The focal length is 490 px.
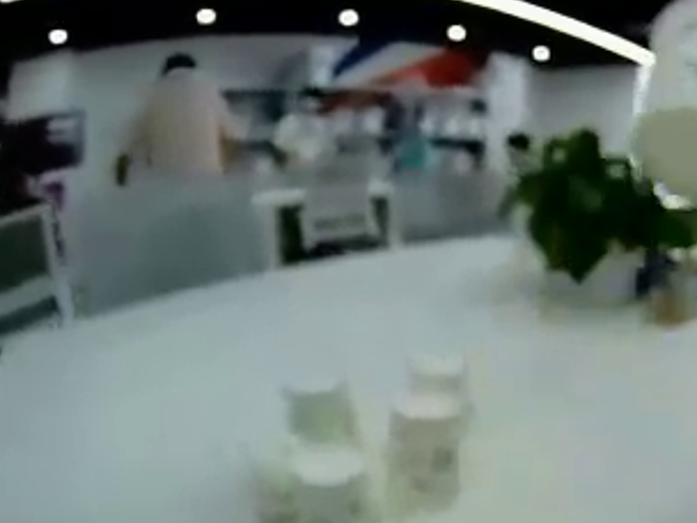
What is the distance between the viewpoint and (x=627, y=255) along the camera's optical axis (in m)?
0.764

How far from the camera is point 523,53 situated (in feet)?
20.289

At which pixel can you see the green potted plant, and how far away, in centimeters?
(601, 212), 69.9 centimeters

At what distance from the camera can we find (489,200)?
3274 mm

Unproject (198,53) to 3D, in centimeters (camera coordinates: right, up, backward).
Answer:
(-167.7, 222.6, -469.6)

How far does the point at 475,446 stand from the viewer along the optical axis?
1.407 ft

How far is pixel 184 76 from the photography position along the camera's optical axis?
238.9cm

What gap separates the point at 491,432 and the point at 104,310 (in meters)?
0.967

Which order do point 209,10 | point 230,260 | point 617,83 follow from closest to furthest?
point 230,260, point 209,10, point 617,83

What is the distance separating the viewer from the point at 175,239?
1.132 metres

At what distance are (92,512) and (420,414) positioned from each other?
326mm

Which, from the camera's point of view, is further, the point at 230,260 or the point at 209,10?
the point at 209,10

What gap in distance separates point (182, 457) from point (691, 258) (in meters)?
0.820

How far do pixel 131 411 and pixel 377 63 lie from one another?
558.7cm

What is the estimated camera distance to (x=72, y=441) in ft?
1.629

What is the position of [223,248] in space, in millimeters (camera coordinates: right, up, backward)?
(-308, 41, -1180)

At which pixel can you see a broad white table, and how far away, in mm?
(147, 384), 630 mm

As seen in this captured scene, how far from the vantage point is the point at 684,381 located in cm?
50.5

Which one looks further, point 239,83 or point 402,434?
point 239,83
